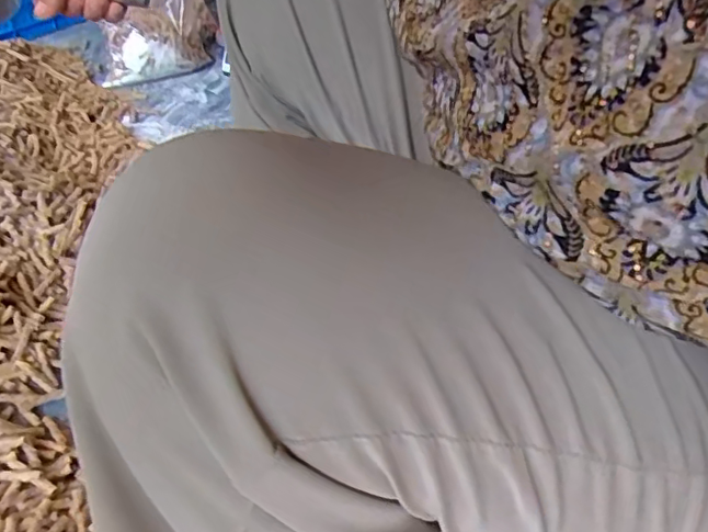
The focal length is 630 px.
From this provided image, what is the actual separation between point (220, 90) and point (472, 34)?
41.05 inches

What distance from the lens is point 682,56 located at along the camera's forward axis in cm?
14.3

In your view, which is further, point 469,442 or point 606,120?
point 469,442

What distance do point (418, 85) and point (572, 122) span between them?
0.996ft

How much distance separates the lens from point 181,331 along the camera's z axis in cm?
16.0

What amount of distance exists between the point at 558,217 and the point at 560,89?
39 mm

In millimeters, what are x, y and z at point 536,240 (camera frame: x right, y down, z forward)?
(56, -8, 202)

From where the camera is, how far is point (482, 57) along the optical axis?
0.200 metres

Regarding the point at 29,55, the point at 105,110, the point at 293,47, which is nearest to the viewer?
the point at 293,47

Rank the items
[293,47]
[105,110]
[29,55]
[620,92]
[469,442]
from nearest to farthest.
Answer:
[620,92] → [469,442] → [293,47] → [105,110] → [29,55]

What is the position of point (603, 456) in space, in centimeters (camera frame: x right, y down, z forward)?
(7.9, 6.1, 21.4)

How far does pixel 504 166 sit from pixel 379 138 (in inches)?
11.59

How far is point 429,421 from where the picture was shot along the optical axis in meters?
0.183

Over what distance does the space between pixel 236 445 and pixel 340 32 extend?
0.376 metres

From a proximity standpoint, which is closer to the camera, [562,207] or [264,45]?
[562,207]

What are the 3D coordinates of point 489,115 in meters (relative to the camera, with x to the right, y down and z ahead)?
(0.043, -0.048, 0.207)

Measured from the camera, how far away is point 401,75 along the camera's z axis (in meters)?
0.466

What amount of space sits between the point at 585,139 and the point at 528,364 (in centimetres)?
6.9

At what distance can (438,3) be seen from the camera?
23.8 centimetres

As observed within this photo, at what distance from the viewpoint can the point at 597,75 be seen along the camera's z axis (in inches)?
6.56

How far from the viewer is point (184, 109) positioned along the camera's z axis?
1.122 m

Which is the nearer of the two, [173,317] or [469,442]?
[173,317]

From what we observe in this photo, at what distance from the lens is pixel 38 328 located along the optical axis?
0.669m
